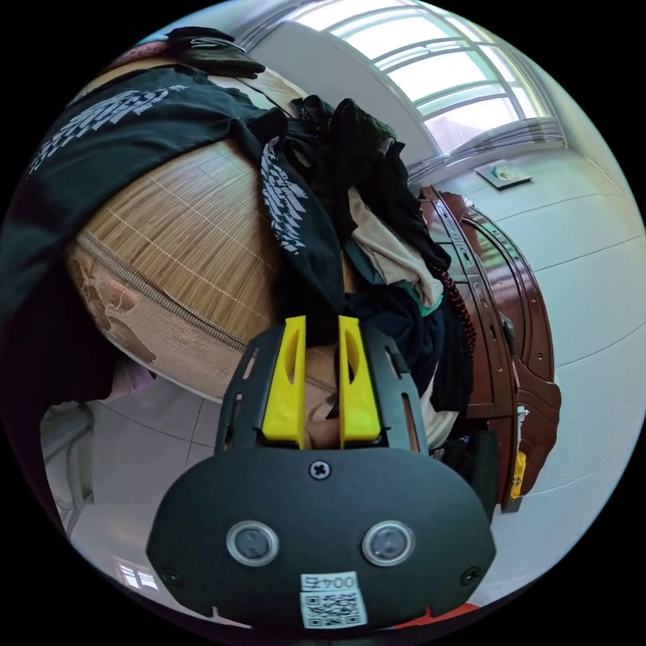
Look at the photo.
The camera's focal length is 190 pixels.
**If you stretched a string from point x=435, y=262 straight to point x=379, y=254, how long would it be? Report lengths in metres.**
0.30 m.

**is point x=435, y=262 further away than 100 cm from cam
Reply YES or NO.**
NO.

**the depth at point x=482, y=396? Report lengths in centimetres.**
54 cm.

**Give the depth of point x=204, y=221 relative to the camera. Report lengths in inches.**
8 in.

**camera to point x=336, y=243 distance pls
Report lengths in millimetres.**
329 mm.

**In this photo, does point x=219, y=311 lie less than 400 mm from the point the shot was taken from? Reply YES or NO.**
YES.

